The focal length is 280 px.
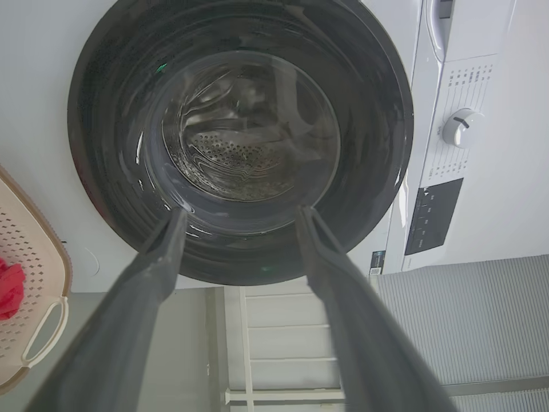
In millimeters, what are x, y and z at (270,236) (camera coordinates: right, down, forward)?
(-7, 55, 511)

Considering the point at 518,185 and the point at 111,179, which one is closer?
the point at 111,179

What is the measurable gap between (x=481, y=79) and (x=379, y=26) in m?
0.193

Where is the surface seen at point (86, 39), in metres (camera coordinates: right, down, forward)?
(-0.253, -0.225, 0.341)

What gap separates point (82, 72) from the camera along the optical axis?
1.088 ft

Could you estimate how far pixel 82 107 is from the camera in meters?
0.356

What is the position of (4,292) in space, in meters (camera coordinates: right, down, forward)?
(-0.432, 0.141, 0.399)

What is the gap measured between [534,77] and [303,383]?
6.666 feet

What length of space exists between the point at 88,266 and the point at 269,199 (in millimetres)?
416

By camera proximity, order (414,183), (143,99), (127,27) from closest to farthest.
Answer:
(127,27), (143,99), (414,183)

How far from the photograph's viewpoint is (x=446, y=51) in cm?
38.1

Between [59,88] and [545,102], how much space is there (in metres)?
0.749

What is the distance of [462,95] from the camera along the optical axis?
1.386ft

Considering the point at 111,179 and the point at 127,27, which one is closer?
the point at 127,27

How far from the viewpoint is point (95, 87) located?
1.129ft

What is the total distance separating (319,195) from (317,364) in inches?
72.09

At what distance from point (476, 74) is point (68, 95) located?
0.573 meters

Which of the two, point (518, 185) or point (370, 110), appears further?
point (518, 185)

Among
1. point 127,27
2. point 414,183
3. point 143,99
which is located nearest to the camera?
point 127,27

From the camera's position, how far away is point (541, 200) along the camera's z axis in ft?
1.890

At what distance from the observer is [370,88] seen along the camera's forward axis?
366mm

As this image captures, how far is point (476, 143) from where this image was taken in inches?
17.93

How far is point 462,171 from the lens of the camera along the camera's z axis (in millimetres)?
503
